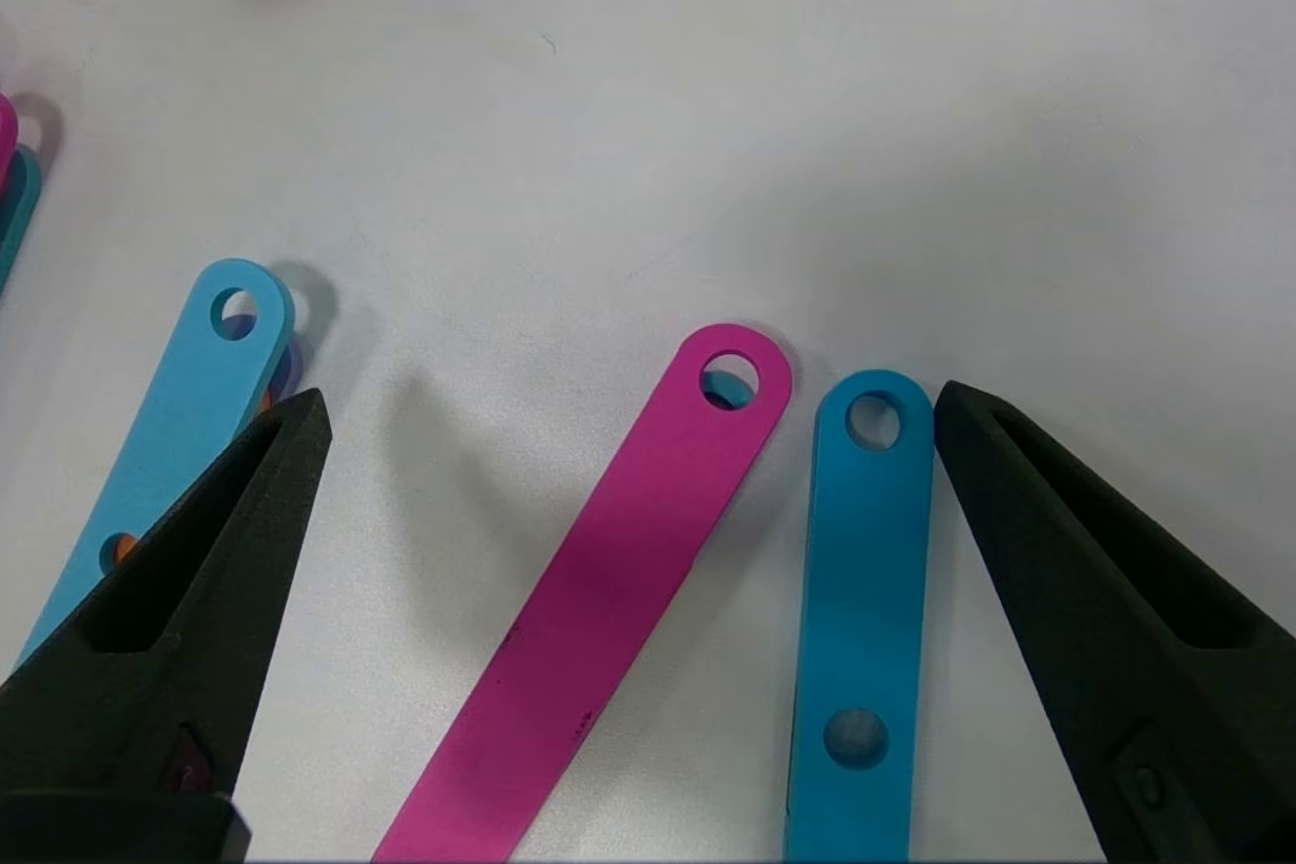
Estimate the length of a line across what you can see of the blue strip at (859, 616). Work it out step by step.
Real span ≈ 1.9 cm
Edges: (801, 613), (923, 621)
Span in the image = √((923 − 801)² + (621 − 613)²) = 122 px
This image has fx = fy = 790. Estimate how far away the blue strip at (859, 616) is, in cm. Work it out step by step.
Depth = focal length × real span / span in the image = 790 × 1.9 / 122 = 12.3 cm
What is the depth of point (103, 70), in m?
0.166
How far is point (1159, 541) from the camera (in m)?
0.087
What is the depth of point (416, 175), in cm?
15.1
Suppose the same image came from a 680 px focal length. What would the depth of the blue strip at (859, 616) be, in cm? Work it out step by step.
Depth = focal length × real span / span in the image = 680 × 1.9 / 122 = 10.6 cm
